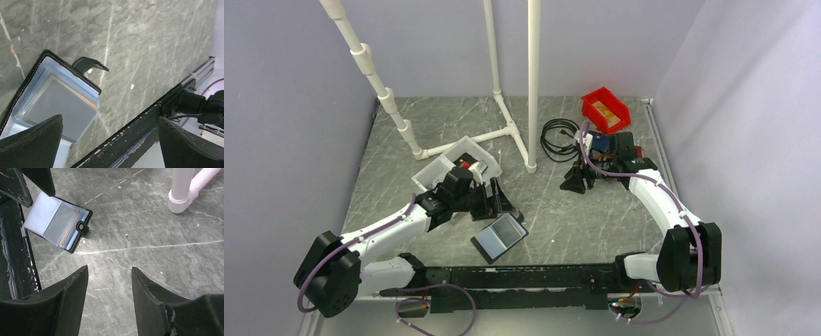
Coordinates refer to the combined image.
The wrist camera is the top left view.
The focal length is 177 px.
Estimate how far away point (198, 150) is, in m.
0.078
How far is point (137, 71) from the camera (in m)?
0.325
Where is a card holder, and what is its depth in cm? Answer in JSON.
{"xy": [32, 95], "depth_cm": 17.8}
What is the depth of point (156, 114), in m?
0.431
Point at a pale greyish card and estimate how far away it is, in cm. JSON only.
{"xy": [60, 104], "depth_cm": 20.2}
